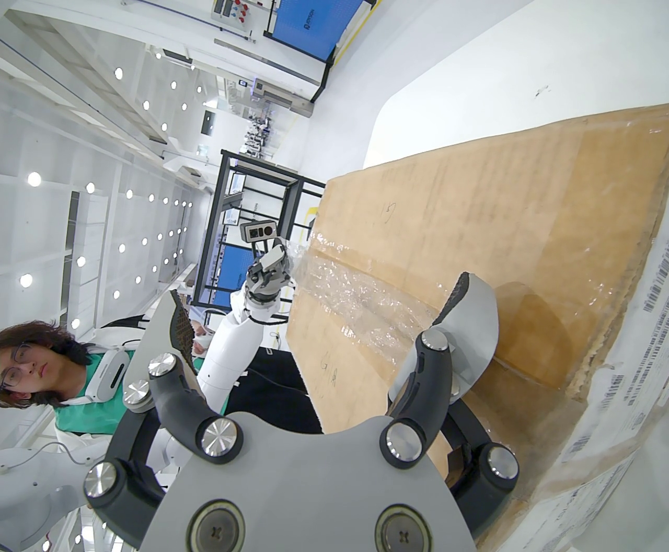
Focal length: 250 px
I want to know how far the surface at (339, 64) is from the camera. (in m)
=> Seen from the camera, the surface at (339, 64) lies at a depth of 3.49 meters.
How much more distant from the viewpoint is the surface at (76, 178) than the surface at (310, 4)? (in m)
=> The depth gap between the surface at (310, 4) and the farther surface at (76, 178) is 0.57 meters.
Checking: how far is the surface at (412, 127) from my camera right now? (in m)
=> From the lens, the surface at (412, 127) is about 0.44 meters away.
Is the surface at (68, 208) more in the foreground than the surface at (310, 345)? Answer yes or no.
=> no
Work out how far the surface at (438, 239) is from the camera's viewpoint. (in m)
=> Measured from the camera, the surface at (438, 239) is 0.14 meters away.
